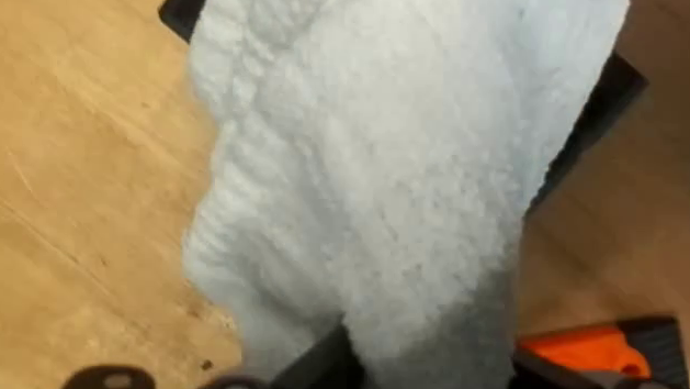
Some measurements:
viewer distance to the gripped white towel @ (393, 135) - 14.2 cm
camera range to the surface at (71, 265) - 41.3 cm
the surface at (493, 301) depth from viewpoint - 14.1 cm
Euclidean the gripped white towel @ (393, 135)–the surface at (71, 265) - 31.6 cm
